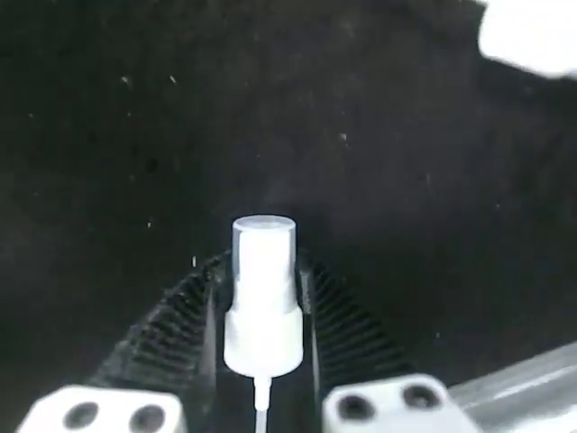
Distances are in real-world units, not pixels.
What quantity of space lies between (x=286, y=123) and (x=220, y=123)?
19mm

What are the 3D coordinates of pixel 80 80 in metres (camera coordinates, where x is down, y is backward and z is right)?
(-0.038, -0.117, -0.058)

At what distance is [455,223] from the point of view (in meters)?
0.124

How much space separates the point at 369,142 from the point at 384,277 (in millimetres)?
44

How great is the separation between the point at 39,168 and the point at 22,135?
0.010 m

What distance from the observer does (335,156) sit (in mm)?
119

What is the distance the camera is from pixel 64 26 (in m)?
0.113

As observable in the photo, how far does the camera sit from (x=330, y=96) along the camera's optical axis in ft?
0.375

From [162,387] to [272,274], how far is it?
0.042 meters

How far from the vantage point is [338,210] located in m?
0.125

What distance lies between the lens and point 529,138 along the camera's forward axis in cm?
11.5

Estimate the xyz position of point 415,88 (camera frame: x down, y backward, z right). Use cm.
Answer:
(-3.4, -11.3, 3.6)

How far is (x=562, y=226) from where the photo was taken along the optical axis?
12.4cm

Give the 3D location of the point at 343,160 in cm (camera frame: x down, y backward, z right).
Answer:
(-1.6, -12.0, 1.8)

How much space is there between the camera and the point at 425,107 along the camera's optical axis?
0.374 feet

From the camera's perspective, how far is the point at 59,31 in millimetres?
113

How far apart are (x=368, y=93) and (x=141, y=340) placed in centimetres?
8.7
